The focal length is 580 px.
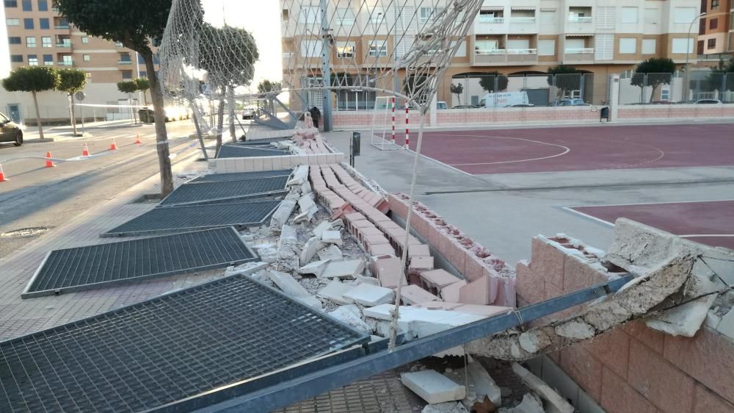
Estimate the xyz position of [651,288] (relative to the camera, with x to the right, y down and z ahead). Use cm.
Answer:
(140, 40, 284)

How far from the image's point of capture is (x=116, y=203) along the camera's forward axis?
11.2 meters

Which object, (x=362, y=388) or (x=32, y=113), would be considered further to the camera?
(x=32, y=113)

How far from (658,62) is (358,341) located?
56670 millimetres

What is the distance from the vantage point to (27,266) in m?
6.88

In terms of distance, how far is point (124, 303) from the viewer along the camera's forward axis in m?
5.32

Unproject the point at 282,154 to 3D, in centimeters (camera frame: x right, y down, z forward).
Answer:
(-210, -129, 1442)

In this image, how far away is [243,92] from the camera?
952 cm

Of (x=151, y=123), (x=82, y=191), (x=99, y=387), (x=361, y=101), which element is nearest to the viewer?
(x=99, y=387)

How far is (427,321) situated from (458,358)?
18.3 inches

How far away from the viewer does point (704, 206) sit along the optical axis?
840 centimetres

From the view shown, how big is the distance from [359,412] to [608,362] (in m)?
1.50

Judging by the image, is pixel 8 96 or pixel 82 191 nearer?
pixel 82 191

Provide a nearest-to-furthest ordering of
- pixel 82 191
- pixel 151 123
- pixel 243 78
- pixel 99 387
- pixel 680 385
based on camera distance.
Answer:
pixel 680 385 → pixel 99 387 → pixel 243 78 → pixel 82 191 → pixel 151 123

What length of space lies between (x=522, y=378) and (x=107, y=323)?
10.5ft

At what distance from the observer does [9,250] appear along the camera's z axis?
26.7 feet

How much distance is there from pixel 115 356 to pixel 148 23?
775 centimetres

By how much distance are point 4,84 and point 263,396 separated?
40.0m

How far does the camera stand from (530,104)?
137ft

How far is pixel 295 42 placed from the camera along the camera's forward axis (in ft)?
18.4

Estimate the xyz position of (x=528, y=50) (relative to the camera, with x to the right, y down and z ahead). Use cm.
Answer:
(1609, -1551, 5734)

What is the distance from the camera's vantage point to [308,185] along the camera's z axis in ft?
32.5

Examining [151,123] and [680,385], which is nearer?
[680,385]
